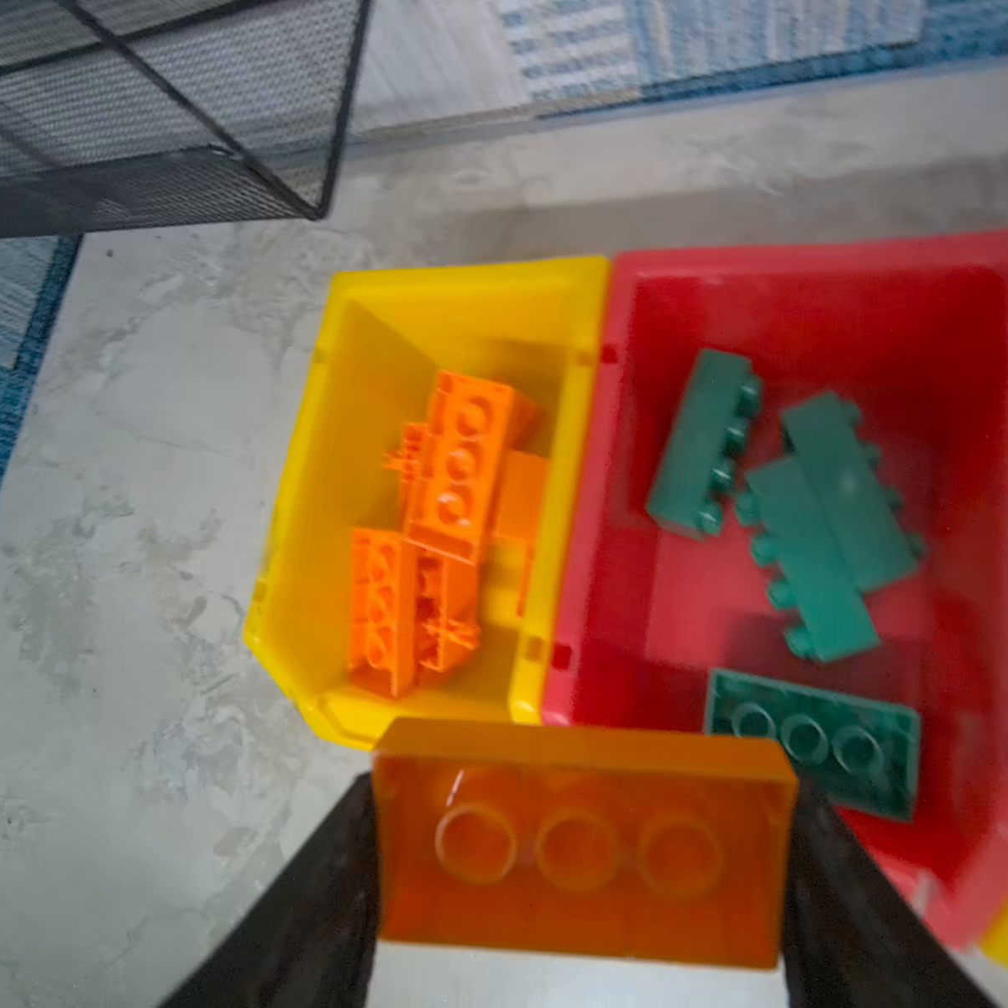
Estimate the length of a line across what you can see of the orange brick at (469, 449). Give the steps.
True size ≈ 6.4 cm
Edges: (437, 551), (491, 381)
Size in the image = √((491 − 437)² + (551 − 381)²) = 178 px
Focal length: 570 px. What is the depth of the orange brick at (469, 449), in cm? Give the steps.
Distance from the camera = focal length × true size ÷ size in the image = 570 × 6.4 ÷ 178 = 20.5 cm
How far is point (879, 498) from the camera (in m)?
0.185
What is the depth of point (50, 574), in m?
0.383
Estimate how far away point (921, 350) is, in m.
0.191
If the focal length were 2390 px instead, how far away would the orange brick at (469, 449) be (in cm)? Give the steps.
Distance from the camera = focal length × true size ÷ size in the image = 2390 × 6.4 ÷ 178 = 85.9 cm
